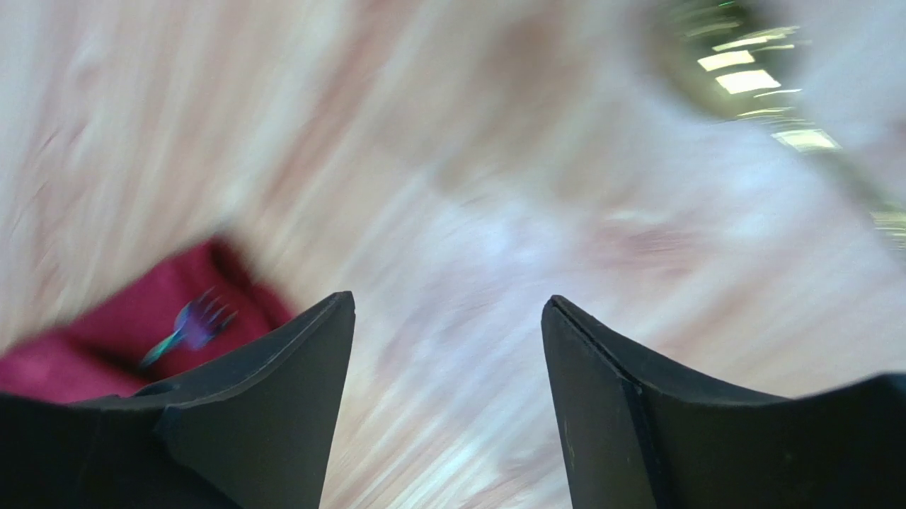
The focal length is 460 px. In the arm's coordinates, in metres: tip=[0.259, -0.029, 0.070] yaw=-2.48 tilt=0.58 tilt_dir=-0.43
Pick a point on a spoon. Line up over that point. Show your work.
Spoon: pixel (725, 55)
Where the gripper would land: (485, 244)
Offset right in the image ≈ 0.081 m
Offset up in the image ≈ 0.076 m
Image right, in the arm's axes = (cos(yaw), sin(yaw)) = (cos(-2.48), sin(-2.48)) = (-0.789, -0.614)
Image up, in the arm's axes = (-sin(yaw), cos(yaw)) = (0.614, -0.789)
Move = offset right · image right + offset up · image up = 0.081 · (-0.789, -0.614) + 0.076 · (0.614, -0.789) = (-0.017, -0.110) m
New position = tip + move = (0.259, -0.029) + (-0.017, -0.110) = (0.242, -0.139) m
Length of the move = √((-0.017)² + (-0.110)²) = 0.111 m
Lined up already (within 0.02 m)? 0.111 ≥ 0.02, so no
